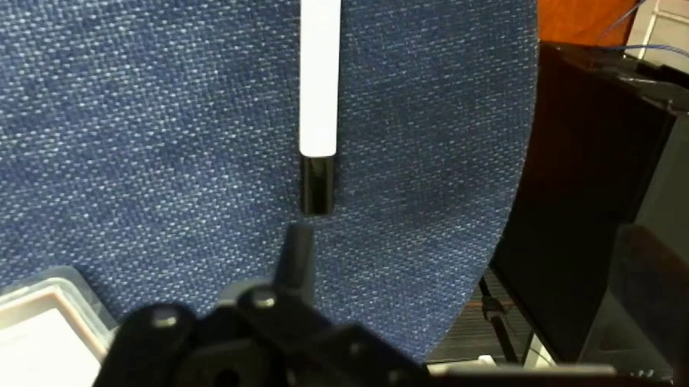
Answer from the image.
Depth-wise, the surface at (x=271, y=337) or the marker at (x=321, y=38): which comes first?
=> the surface at (x=271, y=337)
What's the z-distance of the surface at (x=575, y=24) from the camera? Answer in millimeters.
=> 1047 millimetres
Kindly provide the distance between the surface at (x=575, y=24) and the surface at (x=469, y=127). Answer in millimeters.
=> 883 millimetres
